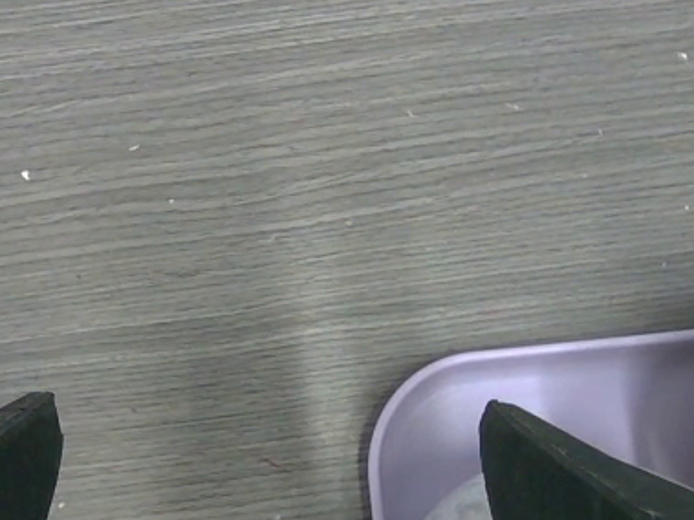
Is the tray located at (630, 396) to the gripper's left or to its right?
right

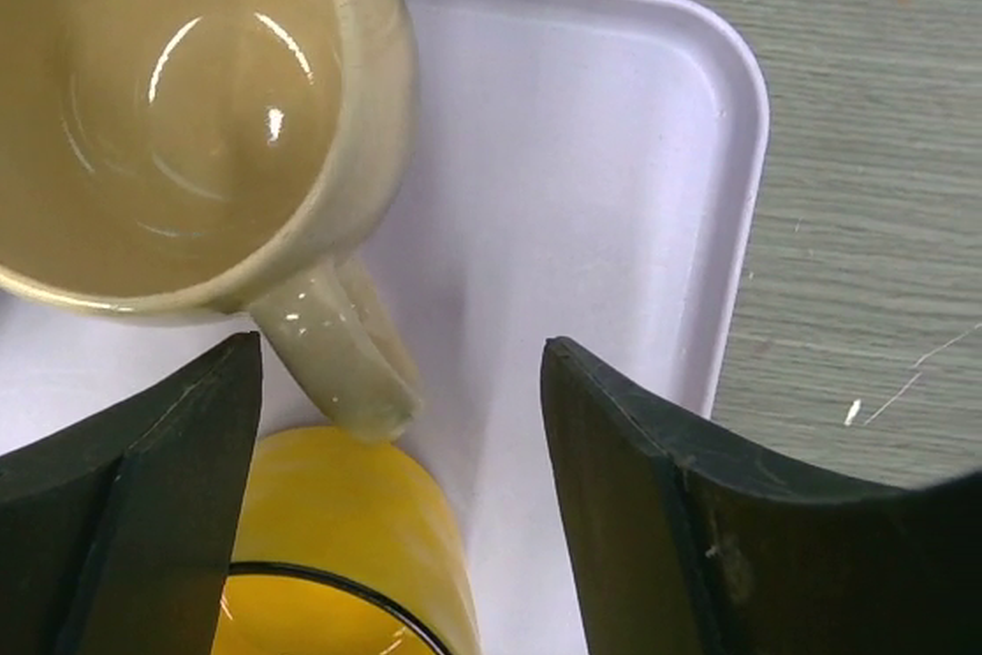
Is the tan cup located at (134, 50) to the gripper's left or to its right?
left

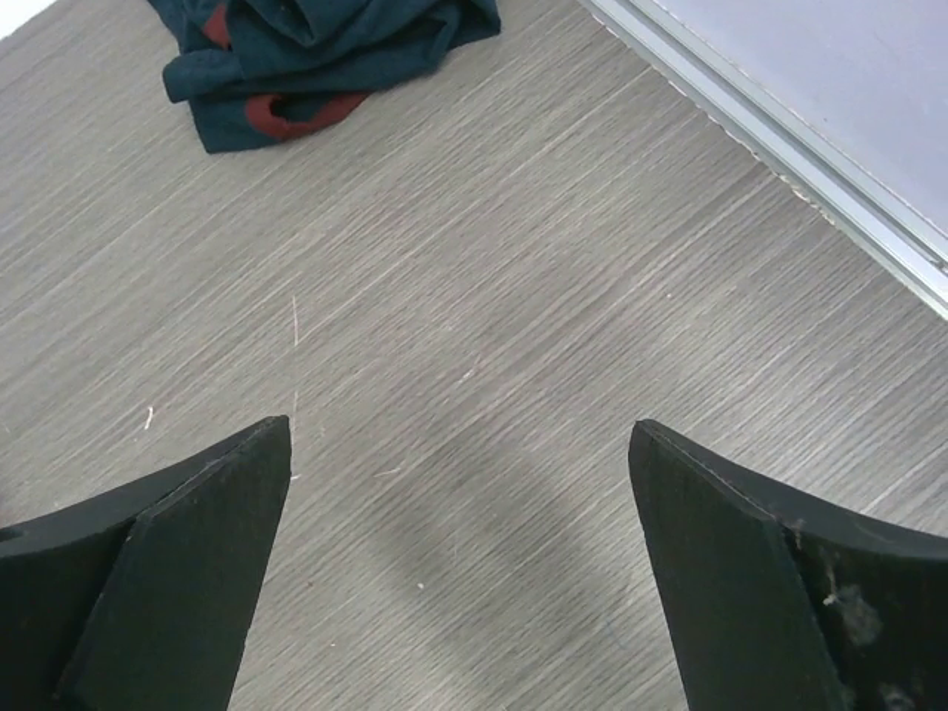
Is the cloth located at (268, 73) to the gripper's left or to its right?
left

